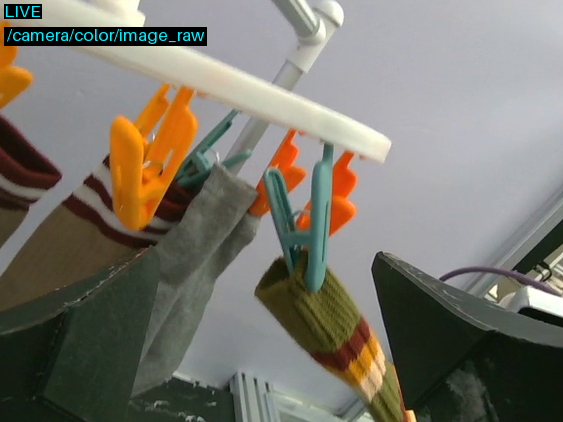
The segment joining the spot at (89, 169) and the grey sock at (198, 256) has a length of 37 cm.
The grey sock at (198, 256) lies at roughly 24 cm from the camera.
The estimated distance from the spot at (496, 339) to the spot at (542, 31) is 70 cm.
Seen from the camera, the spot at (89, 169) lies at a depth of 53 cm.
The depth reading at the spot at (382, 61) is 55 cm.
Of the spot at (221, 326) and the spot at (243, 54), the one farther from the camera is the spot at (221, 326).
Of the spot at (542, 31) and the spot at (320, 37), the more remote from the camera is the spot at (542, 31).
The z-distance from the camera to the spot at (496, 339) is 7 cm.
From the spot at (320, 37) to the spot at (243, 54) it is 20 cm.
